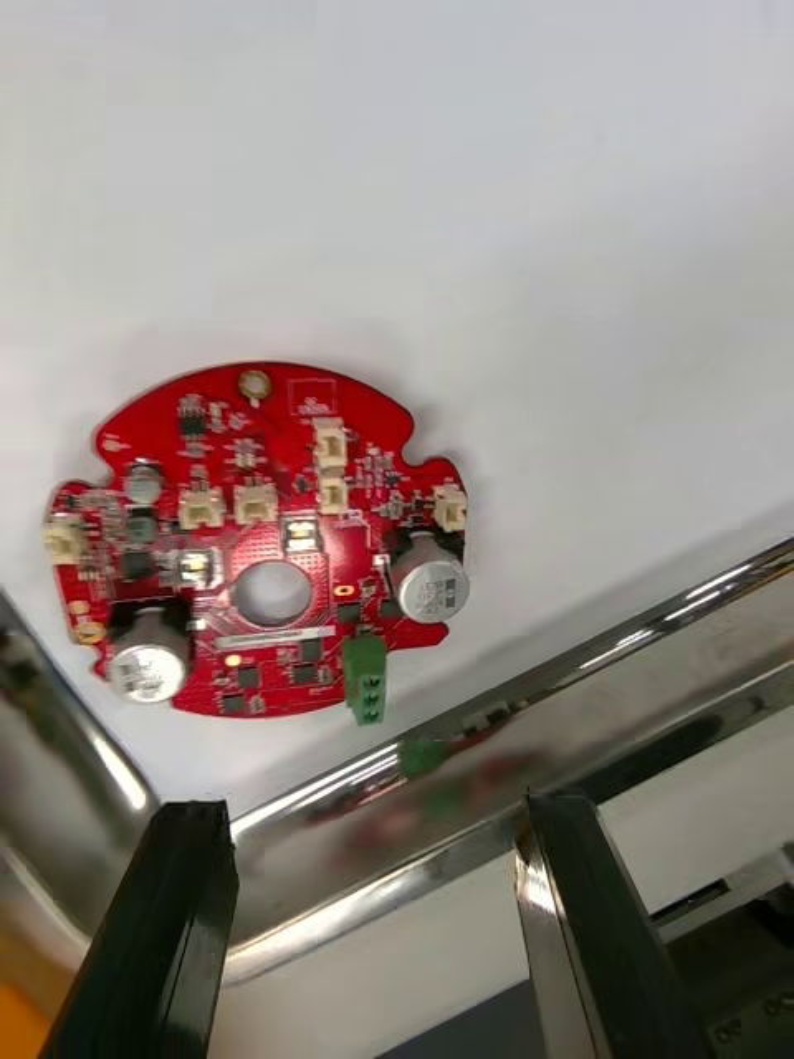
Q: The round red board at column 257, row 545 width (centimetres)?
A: 8.9
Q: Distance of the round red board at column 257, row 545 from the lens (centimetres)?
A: 14.5
